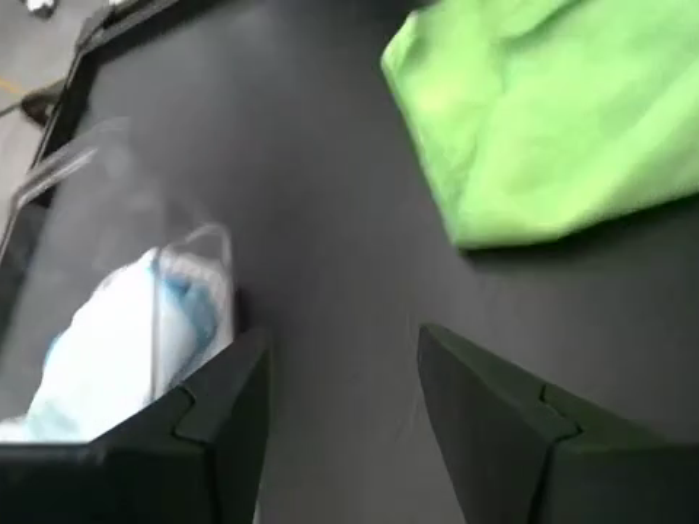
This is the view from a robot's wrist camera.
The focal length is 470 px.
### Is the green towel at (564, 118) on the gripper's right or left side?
Right!

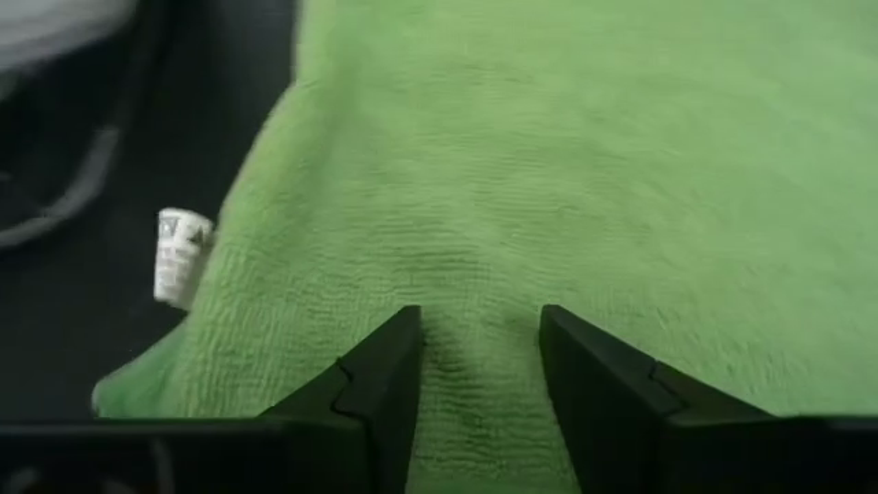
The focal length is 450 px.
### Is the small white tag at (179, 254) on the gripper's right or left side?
Left!

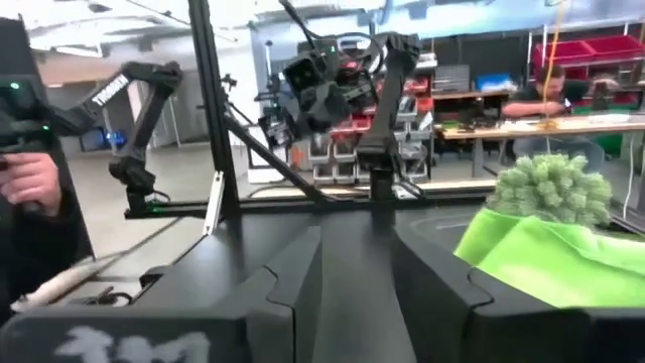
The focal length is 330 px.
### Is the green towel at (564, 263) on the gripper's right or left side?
Right!

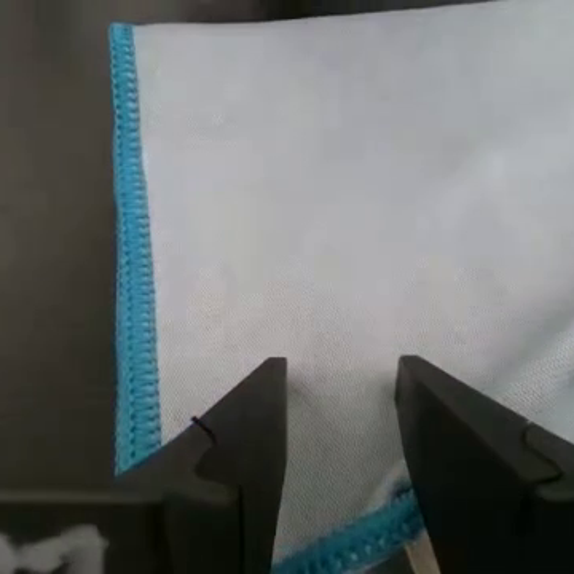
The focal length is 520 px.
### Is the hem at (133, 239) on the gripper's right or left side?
Left!

